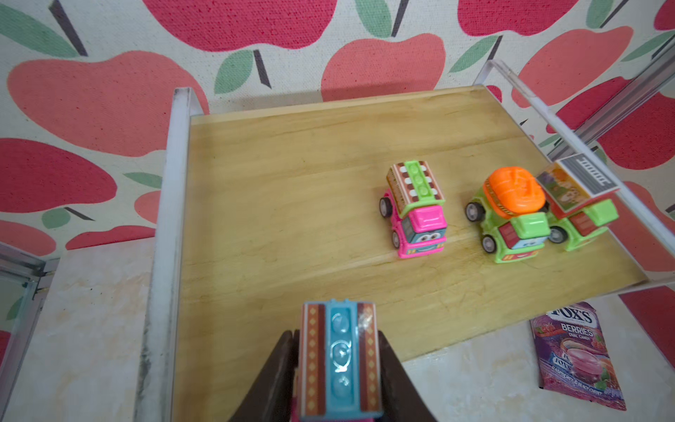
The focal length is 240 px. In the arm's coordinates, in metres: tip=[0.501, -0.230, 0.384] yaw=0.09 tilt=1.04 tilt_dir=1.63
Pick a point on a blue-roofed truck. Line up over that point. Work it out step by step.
Blue-roofed truck: at (339, 361)
Going straight down, the gripper lands at: (330, 342)
Error right in the image ≈ 0.002 m
Error up in the image ≈ -0.006 m
Image right, in the arm's axes = (cos(yaw), sin(yaw)) = (cos(0.09), sin(0.09)) = (0.996, 0.090)
Image up, in the arm's axes = (-sin(yaw), cos(yaw)) = (-0.090, 0.996)
Move = error right * image right + error up * image up = 0.002 * (0.996, 0.090) + (-0.006) * (-0.090, 0.996) = (0.003, -0.006) m
New position = tip + move = (0.501, -0.230) + (0.003, -0.006) = (0.504, -0.236) m
Length of the move = sqrt(0.003^2 + (-0.006)^2) = 0.007 m
Lined up already (within 0.02 m)? 0.007 < 0.02, so yes
